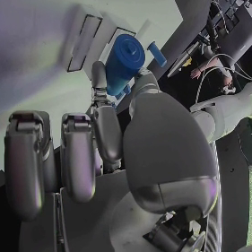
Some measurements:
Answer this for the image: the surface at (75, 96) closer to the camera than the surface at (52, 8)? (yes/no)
No.

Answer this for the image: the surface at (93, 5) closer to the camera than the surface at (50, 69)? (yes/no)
Yes.

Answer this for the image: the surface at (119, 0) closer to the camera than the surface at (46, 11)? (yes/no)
No.

